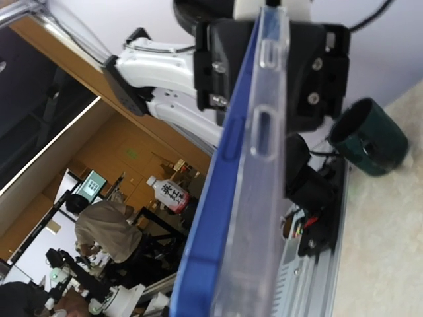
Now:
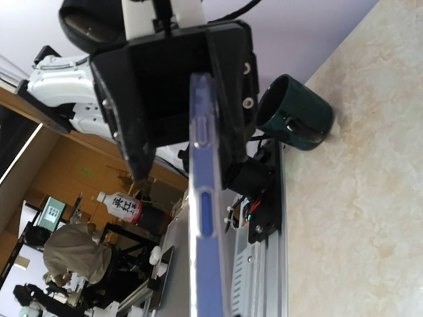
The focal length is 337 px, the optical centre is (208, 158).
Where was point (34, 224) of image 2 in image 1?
[73, 193]
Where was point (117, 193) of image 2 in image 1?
[167, 180]
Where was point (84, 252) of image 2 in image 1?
[115, 230]
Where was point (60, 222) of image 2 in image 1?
[97, 197]
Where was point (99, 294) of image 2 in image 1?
[118, 274]
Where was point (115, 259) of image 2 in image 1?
[144, 244]
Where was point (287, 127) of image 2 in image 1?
[364, 149]
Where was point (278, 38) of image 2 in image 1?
[363, 60]
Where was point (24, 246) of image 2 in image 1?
[58, 212]
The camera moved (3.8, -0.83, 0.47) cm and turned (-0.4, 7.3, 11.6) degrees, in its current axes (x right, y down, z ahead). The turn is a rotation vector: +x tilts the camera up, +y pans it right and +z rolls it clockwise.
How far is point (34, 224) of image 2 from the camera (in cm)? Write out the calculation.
In image 1: (73, 193)
Lens distortion: too large to triangulate
Depth by eye ≈ 326.7 cm
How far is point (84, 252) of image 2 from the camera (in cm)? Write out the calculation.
In image 1: (115, 230)
Lens distortion: too large to triangulate
Depth by eye ≈ 276.9 cm
